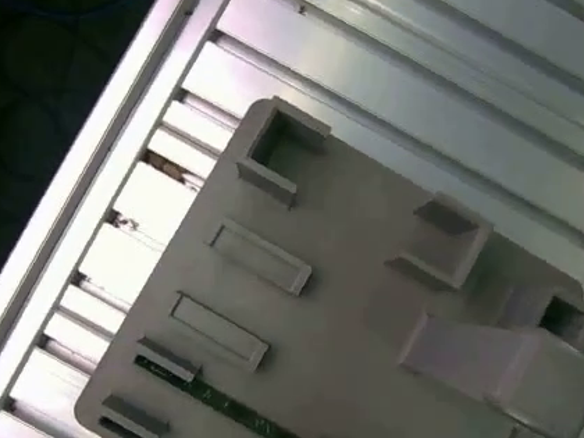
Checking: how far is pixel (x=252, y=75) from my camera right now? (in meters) Depth: 0.323 meters.
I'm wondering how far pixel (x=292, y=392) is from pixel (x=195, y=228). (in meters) Straight line: 0.105 meters.
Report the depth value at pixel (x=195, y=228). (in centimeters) Roughly 30.3 centimeters from the viewpoint.
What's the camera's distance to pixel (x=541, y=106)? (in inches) Somewhere near 13.1 inches.
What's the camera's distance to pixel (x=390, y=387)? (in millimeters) It's 299 millimeters away.
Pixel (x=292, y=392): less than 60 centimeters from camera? yes
